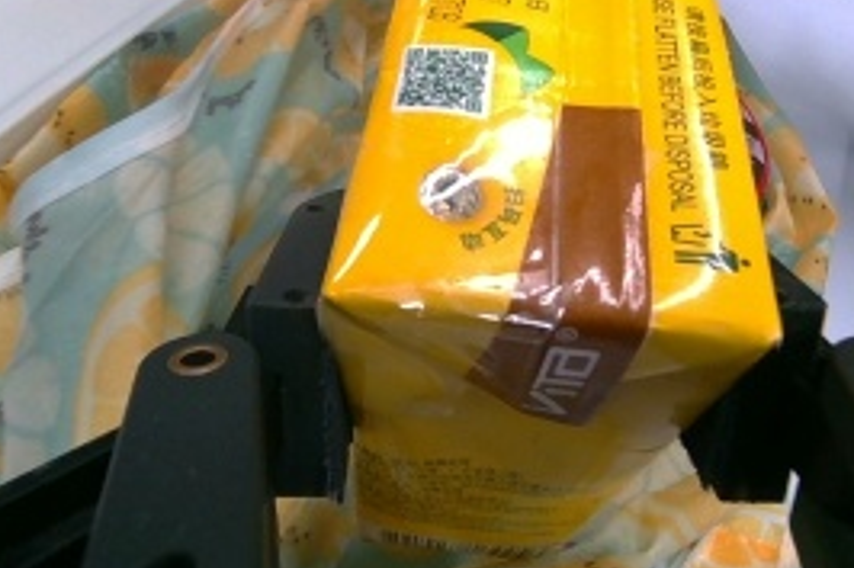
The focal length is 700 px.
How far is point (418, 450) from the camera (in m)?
0.091
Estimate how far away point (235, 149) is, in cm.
14.5
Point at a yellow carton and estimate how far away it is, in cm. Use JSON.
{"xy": [550, 316], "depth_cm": 6.5}
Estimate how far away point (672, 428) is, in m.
0.081
